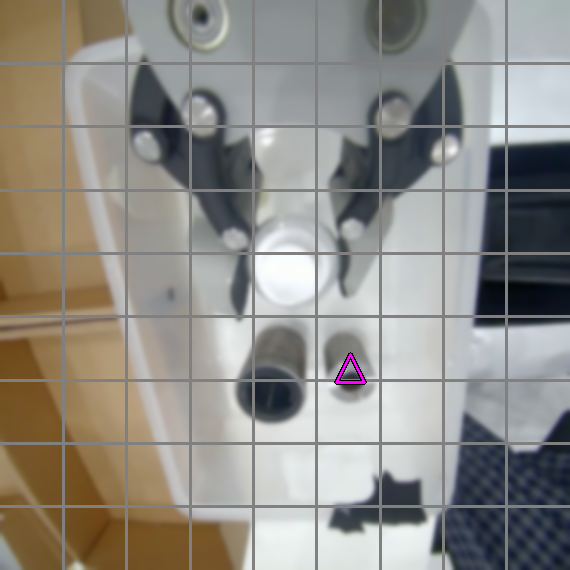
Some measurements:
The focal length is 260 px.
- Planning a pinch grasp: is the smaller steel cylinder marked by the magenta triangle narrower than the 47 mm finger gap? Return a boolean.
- True
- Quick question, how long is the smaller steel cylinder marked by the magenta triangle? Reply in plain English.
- It's 59 mm long.
